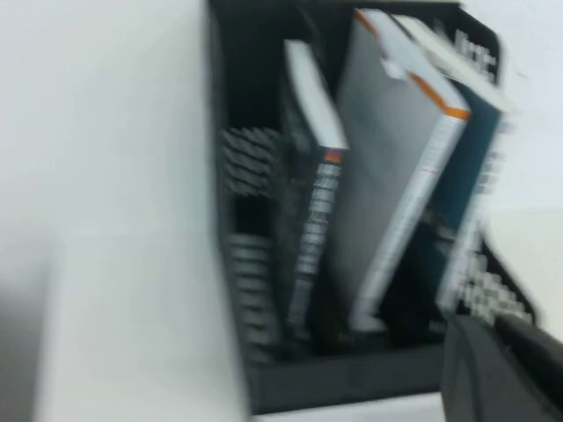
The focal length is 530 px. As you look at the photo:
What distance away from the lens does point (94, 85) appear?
0.502m

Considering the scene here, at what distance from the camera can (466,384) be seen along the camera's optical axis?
0.093 m

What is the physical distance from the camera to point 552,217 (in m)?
0.719

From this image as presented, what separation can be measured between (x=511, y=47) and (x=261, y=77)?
0.260m

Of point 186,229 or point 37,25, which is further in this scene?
point 186,229

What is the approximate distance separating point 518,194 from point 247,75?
0.387 meters

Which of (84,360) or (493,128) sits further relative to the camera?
(84,360)

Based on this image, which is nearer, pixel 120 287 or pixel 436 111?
pixel 436 111

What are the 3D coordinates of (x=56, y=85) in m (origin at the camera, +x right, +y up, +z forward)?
(-0.205, 0.123, 0.497)

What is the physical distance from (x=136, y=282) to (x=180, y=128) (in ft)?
0.597

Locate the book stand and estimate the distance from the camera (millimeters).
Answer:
[352, 379], 439 millimeters

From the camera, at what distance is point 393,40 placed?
1.492ft

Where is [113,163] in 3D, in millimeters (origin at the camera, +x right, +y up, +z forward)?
(-173, 59, 563)

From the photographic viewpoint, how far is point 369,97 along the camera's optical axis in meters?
0.475

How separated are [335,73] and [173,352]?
1.052 ft

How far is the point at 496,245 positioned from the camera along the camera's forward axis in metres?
0.716

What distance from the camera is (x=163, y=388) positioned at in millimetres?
496

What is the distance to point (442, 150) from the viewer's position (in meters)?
0.383
